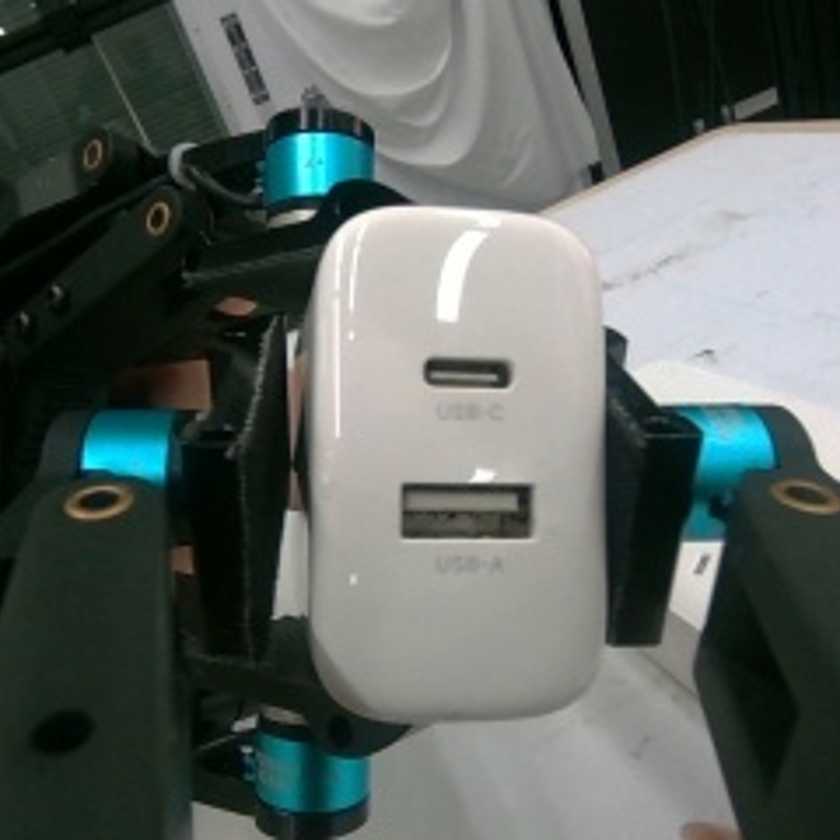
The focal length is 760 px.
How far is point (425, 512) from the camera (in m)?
0.07
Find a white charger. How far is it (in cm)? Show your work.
Location: (456, 309)
Opposite edges: (453, 211), (453, 719)
Size in the image = 719 - 211 = 508 px
Physical size ≈ 4.8 cm
Distance from the camera = focal length × physical size / size in the image = 760 × 4.8 / 508 = 7.2 cm
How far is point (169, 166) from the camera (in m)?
0.12
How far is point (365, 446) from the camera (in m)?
0.07
